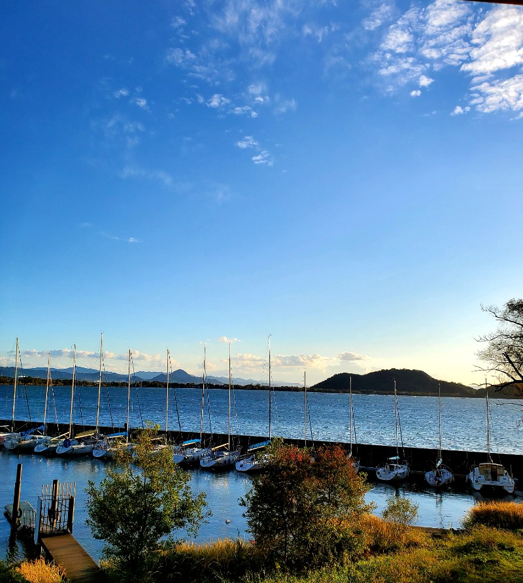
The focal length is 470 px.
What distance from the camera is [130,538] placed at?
53.8 feet

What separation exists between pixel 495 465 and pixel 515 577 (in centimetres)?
3687

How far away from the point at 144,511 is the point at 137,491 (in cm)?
70

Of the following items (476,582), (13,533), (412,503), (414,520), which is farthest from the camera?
(412,503)

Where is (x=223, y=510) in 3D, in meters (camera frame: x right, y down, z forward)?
(-3.03, 17.65, 37.94)

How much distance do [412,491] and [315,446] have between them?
2060cm

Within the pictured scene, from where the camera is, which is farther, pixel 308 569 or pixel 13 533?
pixel 13 533

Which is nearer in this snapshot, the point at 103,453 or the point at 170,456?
the point at 170,456

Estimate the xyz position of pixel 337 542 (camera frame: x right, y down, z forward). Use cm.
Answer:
(294, 978, 1828)

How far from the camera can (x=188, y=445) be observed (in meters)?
68.2

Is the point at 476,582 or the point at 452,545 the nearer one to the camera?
the point at 476,582

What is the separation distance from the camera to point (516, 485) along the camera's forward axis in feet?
160

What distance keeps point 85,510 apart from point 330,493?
23909mm

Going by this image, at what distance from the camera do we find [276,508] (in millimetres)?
17922

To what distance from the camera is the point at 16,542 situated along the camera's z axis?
91.0 ft

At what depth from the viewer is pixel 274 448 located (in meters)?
20.2

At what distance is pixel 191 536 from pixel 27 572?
13163 mm

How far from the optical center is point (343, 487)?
1852 centimetres

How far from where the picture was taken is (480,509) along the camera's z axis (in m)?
27.7

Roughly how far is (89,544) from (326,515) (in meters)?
16.9

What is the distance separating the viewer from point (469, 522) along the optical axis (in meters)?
26.5

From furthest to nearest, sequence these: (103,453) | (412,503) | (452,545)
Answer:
(103,453), (412,503), (452,545)

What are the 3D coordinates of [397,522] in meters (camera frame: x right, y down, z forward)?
(7.17, 12.16, 24.73)
